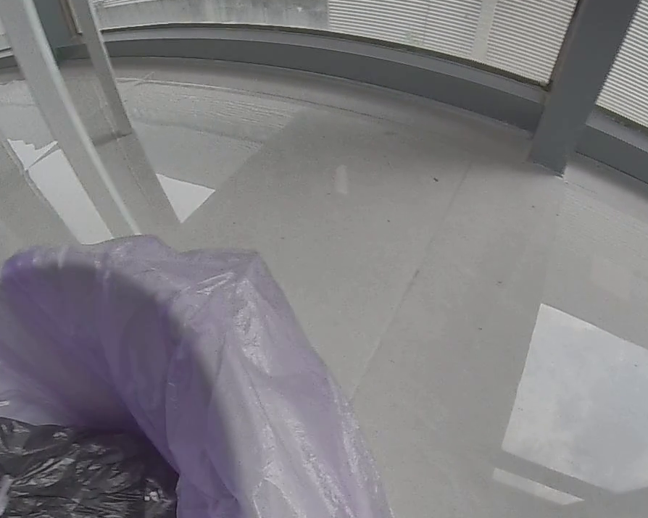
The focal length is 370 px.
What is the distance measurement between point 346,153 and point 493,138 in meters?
0.25

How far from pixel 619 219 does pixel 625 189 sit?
0.09 metres

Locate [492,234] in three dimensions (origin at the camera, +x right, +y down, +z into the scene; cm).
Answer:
(20.9, -3.8, 45.1)

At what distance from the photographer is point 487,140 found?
58.7 cm

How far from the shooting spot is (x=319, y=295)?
1.361ft

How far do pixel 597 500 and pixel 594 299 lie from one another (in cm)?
23.6

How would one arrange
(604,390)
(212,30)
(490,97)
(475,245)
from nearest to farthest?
(604,390), (475,245), (490,97), (212,30)

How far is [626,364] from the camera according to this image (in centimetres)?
31.6

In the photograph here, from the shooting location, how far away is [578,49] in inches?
15.12

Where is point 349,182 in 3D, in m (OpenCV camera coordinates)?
(0.033, -0.107, 0.533)

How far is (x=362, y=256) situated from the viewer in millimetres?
444

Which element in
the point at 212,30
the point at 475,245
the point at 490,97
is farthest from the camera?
the point at 212,30

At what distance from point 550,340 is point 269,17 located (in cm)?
84.6

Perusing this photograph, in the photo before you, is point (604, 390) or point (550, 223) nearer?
point (604, 390)

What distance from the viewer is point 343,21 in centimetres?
72.6

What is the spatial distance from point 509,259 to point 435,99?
38.3 centimetres

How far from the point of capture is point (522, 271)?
41.0 cm

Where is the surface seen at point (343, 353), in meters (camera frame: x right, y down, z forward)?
(0.018, 0.093, 0.367)

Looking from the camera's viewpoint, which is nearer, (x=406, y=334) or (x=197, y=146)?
(x=406, y=334)

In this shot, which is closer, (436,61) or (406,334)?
(406,334)

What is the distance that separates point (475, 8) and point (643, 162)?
1.259 feet

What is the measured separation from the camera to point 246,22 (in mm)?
836

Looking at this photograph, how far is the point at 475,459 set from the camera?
283 mm
